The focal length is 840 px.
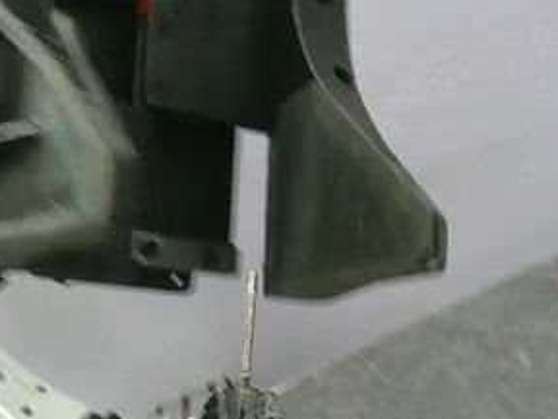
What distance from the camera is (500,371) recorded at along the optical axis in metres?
0.632

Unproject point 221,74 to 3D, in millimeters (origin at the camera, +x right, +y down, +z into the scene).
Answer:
(-17, -39, 251)

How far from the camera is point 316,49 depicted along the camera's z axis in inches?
9.55

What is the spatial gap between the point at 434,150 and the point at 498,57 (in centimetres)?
9.8

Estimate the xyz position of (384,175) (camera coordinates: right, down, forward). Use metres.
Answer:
(0.024, -0.007, 0.199)

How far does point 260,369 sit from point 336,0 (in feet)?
1.995

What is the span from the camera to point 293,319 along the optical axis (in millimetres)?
817

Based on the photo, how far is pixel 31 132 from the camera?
178 millimetres

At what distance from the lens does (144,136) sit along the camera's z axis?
0.805 feet

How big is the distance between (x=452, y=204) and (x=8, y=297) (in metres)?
0.434

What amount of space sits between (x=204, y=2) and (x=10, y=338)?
2.058 ft

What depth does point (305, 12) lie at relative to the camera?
25.0 cm

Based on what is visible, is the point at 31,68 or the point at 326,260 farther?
the point at 326,260

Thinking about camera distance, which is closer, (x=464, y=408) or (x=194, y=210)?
(x=194, y=210)

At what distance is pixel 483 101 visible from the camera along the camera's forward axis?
78.6cm

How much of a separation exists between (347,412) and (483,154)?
0.925 ft

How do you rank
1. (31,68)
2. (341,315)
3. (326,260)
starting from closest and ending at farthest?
(31,68)
(326,260)
(341,315)

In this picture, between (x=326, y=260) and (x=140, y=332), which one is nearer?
(x=326, y=260)

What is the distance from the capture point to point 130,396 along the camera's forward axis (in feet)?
2.733

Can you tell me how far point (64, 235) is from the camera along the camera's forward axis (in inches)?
6.13

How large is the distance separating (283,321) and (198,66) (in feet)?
1.931

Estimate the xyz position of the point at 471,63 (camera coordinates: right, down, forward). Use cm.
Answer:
(17.2, -12.9, 77.6)

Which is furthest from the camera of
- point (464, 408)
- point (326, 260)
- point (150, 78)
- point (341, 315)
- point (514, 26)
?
point (341, 315)
